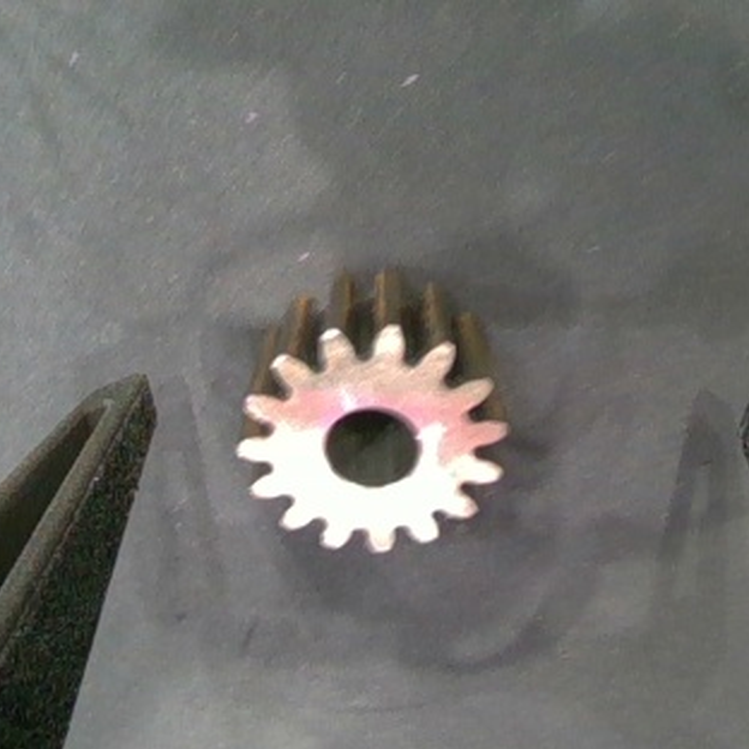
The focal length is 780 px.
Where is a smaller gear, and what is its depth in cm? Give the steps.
Pixel: (370, 433)
Endpoints: (249, 391), (505, 432)
Apparent span = sqrt((505 - 249)^2 + (432 - 391)^2) = 259 px
Actual span ≈ 4.1 cm
Depth = focal length * actual span / apparent span = 780 * 4.1 / 259 = 12.3 cm
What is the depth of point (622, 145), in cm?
12.3
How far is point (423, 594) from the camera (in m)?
0.17
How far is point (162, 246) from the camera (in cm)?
13.0
